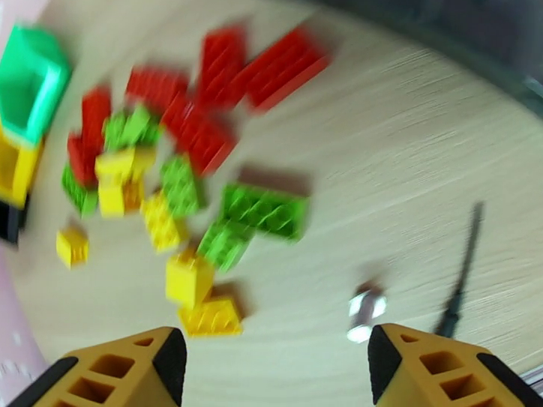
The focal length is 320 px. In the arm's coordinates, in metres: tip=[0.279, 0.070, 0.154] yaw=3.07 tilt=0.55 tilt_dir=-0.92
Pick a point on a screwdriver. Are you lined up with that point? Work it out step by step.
Screwdriver: pixel (451, 317)
Going straight down, the gripper lands at: (352, 240)
Gap right in the picture ≈ 0.082 m
Gap up in the picture ≈ -0.054 m
Picture right, in the arm's axes = (cos(yaw), sin(yaw)) = (cos(3.07), sin(3.07)) = (-0.997, 0.072)
Picture up, in the arm's axes = (-sin(yaw), cos(yaw)) = (-0.072, -0.997)
Move = gap right × picture right + gap up × picture up = 0.082 × (-0.997, 0.072) + (-0.054) × (-0.072, -0.997) = (-0.078, 0.060) m
New position = tip + move = (0.279, 0.070) + (-0.078, 0.060) = (0.201, 0.130) m
Length of the move = √((-0.078)² + 0.060²) = 0.098 m
Lined up (within 0.02 m)? 0.098 ≥ 0.02, so no
